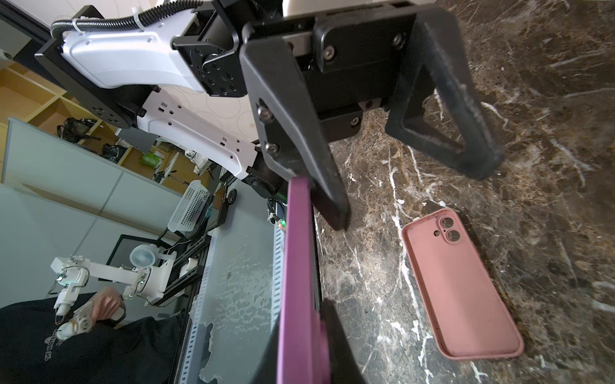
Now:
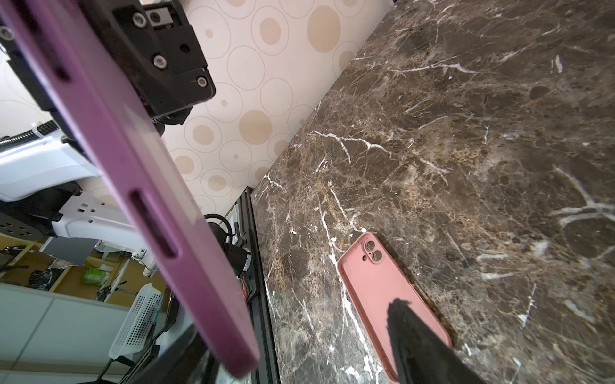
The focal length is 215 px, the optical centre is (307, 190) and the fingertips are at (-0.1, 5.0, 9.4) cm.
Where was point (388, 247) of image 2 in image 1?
[470, 232]
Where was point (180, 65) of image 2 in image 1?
out of view
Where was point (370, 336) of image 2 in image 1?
[426, 306]
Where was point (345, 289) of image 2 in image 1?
[406, 255]
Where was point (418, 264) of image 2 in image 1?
[505, 262]
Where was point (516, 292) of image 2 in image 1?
out of view
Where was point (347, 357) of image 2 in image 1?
[395, 313]
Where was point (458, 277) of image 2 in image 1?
[557, 293]
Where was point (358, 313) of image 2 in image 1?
[417, 282]
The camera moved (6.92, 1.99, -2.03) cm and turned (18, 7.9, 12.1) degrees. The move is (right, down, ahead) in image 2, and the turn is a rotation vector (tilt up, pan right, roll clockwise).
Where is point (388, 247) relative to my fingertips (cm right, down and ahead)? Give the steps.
Match in image 1: (470, 232)
Lens distortion: small
Without the rotation = (470, 232) rotated by (-18, -7.9, -12.1) degrees = (451, 267)
Disparity in x = 451 − 388 = 63 px
Pixels from centre = 451 − 307 = 144 px
Depth = (focal length × move right − pixels from centre × move ahead) ÷ disparity = (215 × 6.92 − 144 × (-2.03)) ÷ 63 = (1487.8 − (-292.32)) ÷ 63 = 1780.12 ÷ 63 = 28.3 cm
Right of the camera ≈ 10.6 cm
Down from the camera ≈ 7.1 cm
Offset = (right, down, depth) − fingertips = (10.6, 7.1, 28.3) − (-0.1, 5.0, 9.4) = (10.7, 2.1, 18.9) cm
Would the fingertips close on that exact spot? no
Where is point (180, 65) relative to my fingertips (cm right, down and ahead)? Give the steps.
Match in image 1: out of view, so can't triangulate
Estimated depth ≈ 15.3 cm
Right of the camera ≈ -9.1 cm
Down from the camera ≈ -8.4 cm
Offset = (right, down, depth) − fingertips = (-9.1, -8.4, 15.3) − (-0.1, 5.0, 9.4) = (-9.0, -13.4, 5.9) cm
Would the fingertips close on that exact spot? no
